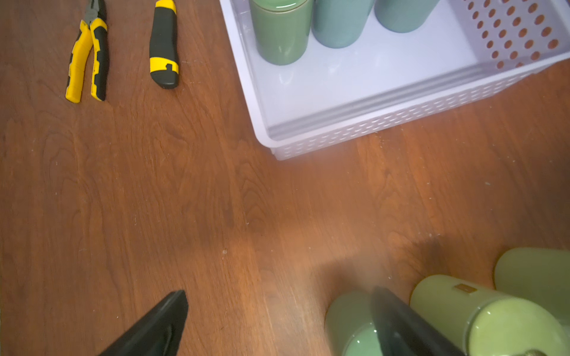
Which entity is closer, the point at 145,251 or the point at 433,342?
the point at 433,342

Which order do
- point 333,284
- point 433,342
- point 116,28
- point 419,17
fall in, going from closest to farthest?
point 433,342
point 333,284
point 419,17
point 116,28

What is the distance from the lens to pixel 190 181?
0.278 metres

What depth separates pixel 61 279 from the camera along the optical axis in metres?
0.265

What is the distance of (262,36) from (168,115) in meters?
0.170

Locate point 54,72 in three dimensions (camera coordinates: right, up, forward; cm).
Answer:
(-36.1, 16.2, 31.7)

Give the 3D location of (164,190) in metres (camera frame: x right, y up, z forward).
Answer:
(-0.163, -0.012, 0.278)

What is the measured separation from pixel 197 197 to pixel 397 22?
1.197 feet

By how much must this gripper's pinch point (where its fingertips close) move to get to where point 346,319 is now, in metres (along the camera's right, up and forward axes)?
(0.063, -0.074, 0.096)

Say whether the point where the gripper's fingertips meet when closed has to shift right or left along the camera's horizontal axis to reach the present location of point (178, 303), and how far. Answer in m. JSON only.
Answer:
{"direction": "left", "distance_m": 0.043}

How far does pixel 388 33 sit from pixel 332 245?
299mm

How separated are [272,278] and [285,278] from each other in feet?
0.054

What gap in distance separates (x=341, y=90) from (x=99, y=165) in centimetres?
36.4

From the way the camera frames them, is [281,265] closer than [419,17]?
Yes

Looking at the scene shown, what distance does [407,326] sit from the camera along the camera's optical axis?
0.232ft

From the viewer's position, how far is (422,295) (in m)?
0.223

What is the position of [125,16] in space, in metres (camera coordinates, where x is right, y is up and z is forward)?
(-0.256, 0.253, 0.327)

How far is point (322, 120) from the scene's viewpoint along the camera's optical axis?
0.281m

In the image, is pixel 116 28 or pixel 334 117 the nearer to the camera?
pixel 334 117

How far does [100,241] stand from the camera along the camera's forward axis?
271 mm

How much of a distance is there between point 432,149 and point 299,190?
0.187 meters

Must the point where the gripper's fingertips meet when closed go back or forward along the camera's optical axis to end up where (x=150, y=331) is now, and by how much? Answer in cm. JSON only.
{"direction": "back", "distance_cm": 2.9}

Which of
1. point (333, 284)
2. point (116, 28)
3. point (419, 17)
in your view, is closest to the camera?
point (333, 284)

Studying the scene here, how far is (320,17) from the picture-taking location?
0.873ft

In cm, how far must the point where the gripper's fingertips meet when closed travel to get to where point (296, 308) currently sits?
18.0

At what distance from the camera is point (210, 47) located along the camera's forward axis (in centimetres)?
30.9

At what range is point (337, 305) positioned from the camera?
23.1cm
